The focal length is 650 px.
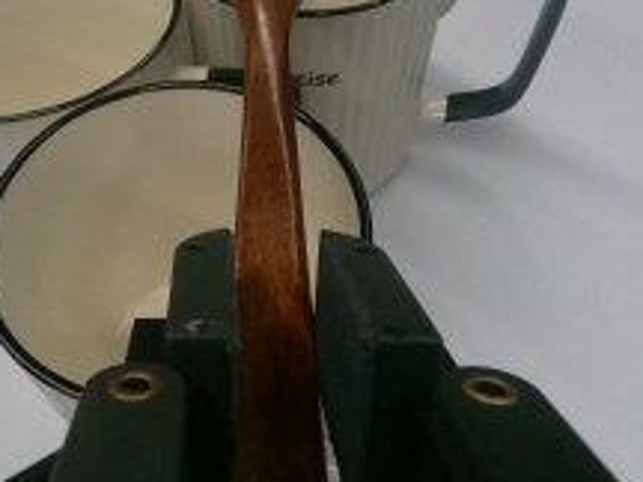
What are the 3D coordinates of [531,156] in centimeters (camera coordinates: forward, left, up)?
(28.2, -8.4, 3.5)

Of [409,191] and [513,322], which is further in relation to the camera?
[409,191]

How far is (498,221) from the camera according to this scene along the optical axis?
26.2 centimetres

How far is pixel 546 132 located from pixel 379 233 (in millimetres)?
89

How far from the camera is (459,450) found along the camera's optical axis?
6.3 cm

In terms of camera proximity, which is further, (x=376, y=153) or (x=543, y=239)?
(x=543, y=239)

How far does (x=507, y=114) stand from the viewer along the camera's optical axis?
0.965 ft

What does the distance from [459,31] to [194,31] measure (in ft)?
0.553

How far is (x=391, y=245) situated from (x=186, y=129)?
11.0 centimetres

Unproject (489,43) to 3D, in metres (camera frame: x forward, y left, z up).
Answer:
(0.320, -0.077, 0.093)

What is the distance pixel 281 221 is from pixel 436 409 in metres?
0.040

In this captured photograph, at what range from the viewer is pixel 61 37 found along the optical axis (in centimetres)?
22.3

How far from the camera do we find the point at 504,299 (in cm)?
24.3

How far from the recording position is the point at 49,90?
9.25 inches

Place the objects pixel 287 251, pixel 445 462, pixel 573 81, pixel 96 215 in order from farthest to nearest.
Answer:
pixel 573 81 → pixel 96 215 → pixel 287 251 → pixel 445 462

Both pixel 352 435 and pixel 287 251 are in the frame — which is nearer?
pixel 352 435

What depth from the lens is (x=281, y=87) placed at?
0.373ft

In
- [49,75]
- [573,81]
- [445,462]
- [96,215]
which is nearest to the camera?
[445,462]

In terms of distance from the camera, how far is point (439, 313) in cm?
23.9

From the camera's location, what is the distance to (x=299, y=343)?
92 mm

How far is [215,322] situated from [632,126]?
26.6 centimetres

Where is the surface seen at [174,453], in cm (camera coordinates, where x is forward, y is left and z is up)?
(5.7, 1.3, -1.9)

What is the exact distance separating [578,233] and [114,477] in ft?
0.777
